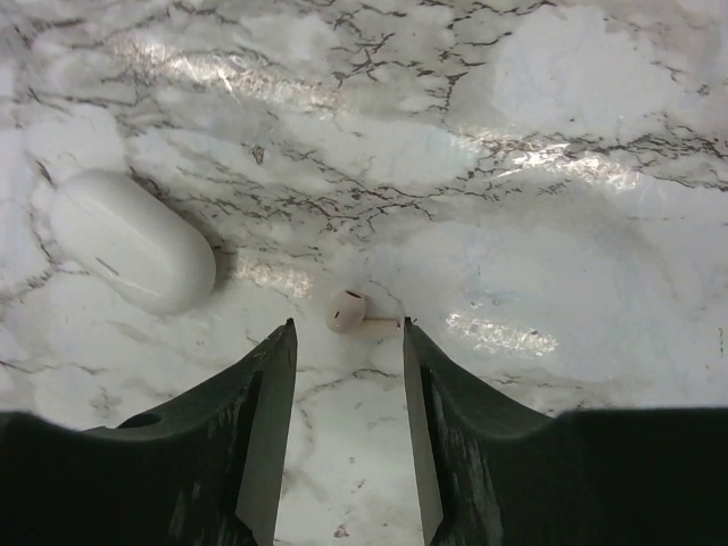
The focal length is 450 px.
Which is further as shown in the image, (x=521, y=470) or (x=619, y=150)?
(x=619, y=150)

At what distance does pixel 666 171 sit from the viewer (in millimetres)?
166

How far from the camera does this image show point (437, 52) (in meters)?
0.161

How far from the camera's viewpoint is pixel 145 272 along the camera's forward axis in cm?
16.7

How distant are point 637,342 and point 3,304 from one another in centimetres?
27.9

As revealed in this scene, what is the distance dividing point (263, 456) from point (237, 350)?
0.338 ft

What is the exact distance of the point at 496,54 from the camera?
6.29 inches

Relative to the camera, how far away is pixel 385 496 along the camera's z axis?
0.699ft

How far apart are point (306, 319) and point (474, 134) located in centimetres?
10.1

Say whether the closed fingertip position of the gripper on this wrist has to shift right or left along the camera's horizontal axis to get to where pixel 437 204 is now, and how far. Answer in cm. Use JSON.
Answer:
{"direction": "right", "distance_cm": 3.4}

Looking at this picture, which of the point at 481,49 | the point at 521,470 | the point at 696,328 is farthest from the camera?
the point at 696,328

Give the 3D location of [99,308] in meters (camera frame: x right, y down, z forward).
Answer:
(-0.120, 0.015, 0.198)

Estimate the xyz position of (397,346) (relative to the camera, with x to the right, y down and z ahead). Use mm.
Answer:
(13, 30, 192)

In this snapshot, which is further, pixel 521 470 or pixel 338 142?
pixel 338 142

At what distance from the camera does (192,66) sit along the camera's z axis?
0.168 m

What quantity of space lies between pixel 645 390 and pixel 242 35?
0.712 ft

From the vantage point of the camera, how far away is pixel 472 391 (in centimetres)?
8.8

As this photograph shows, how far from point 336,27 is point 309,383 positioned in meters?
0.145

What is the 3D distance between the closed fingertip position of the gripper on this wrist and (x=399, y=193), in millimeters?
61

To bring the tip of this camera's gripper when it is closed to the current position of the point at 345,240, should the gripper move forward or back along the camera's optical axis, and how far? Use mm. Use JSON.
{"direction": "forward", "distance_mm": 33}

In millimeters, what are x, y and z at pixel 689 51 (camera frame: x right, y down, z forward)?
(113, -79, 155)

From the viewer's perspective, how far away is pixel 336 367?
7.76 inches

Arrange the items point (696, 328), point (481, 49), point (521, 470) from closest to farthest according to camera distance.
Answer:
1. point (521, 470)
2. point (481, 49)
3. point (696, 328)

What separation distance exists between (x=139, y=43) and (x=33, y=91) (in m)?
0.049

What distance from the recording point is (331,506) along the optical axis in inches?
8.54

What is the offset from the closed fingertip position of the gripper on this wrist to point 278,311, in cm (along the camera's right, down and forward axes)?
(-3.2, -0.4, 4.3)
